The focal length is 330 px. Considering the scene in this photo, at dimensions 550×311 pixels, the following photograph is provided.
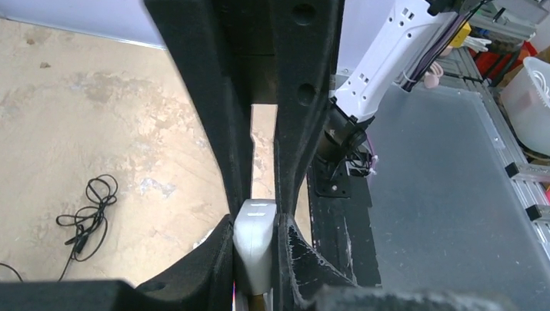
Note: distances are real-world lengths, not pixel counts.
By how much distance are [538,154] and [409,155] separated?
68.3cm

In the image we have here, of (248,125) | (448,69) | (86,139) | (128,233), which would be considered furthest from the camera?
(448,69)

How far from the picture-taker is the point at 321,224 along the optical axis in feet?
1.90

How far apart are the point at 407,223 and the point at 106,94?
625mm

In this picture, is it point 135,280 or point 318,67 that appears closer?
point 318,67

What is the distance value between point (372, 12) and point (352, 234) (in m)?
0.49

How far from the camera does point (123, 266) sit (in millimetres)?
465

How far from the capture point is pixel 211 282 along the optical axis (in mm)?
84

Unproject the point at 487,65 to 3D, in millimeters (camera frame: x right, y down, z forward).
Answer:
(869, -368, 1339)

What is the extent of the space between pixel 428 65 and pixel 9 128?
88.3 cm

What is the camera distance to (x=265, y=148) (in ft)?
2.14

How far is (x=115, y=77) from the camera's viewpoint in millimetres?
662

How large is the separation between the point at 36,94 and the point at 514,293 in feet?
3.10

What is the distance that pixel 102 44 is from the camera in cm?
70.8

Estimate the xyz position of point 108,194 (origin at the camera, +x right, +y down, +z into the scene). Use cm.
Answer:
(-26.3, 6.2, 51.9)

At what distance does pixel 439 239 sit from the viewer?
621mm

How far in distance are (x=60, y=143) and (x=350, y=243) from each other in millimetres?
519

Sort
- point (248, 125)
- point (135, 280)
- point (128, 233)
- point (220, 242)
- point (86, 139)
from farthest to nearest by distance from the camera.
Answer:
point (86, 139) > point (128, 233) > point (135, 280) > point (248, 125) > point (220, 242)

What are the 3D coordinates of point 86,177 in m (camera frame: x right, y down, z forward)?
(-0.301, 0.035, 0.527)

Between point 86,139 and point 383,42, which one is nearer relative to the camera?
point 383,42

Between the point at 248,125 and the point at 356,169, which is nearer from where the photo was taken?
the point at 248,125

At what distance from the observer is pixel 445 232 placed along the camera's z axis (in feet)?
2.09

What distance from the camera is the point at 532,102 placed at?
1.05 meters
